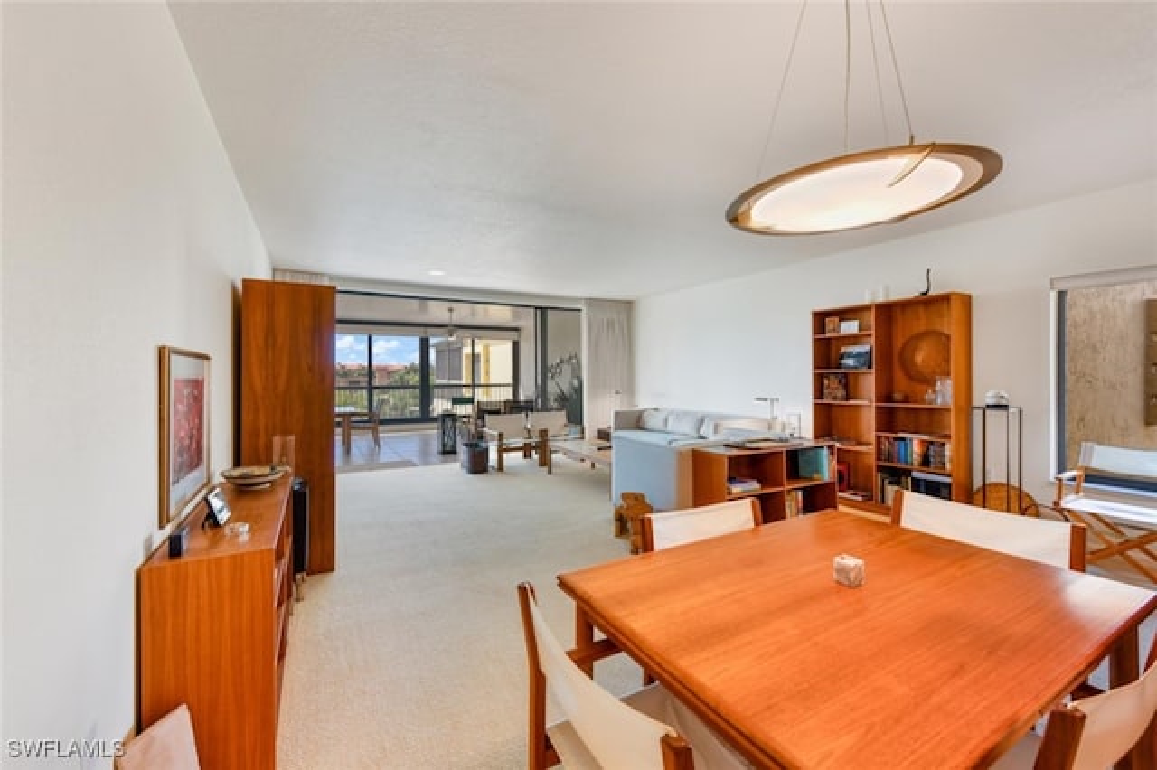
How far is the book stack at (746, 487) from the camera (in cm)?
329.0
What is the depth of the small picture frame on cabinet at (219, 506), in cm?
173.0
